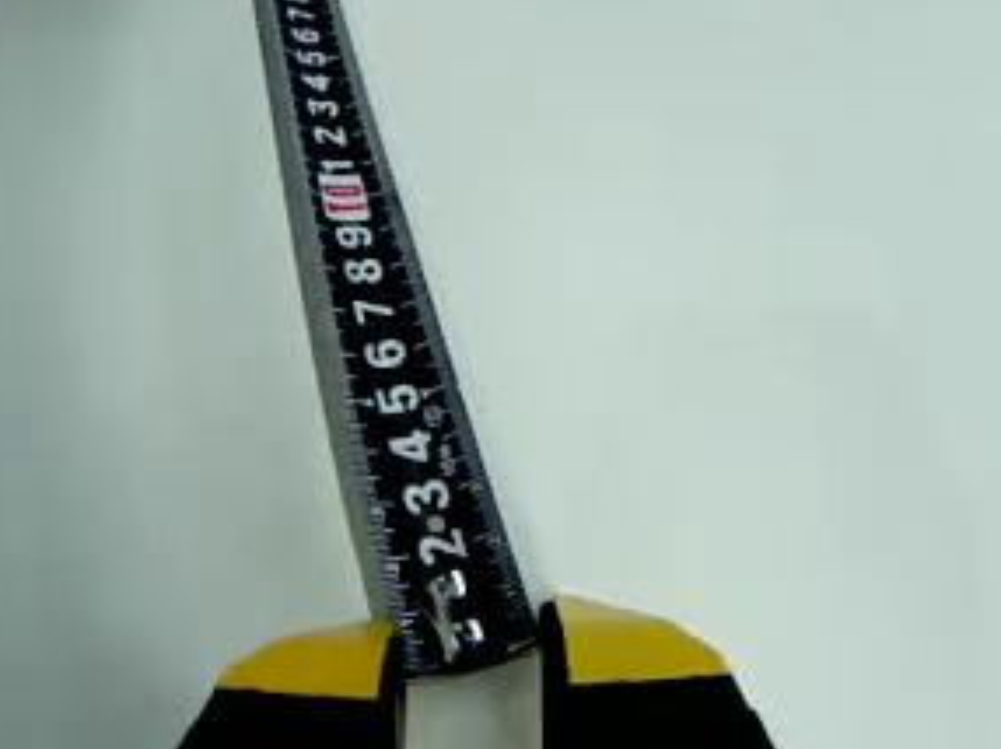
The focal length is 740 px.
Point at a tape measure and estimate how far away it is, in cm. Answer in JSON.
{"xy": [411, 470], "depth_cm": 13.5}
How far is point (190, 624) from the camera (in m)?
0.129
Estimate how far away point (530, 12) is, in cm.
21.1
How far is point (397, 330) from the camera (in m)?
0.155
